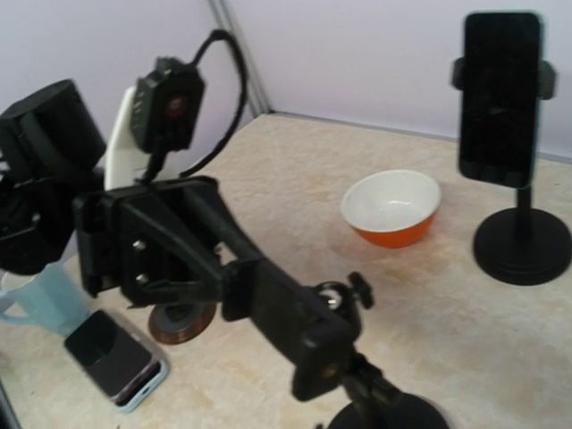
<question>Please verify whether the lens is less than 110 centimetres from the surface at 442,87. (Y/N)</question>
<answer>Y</answer>
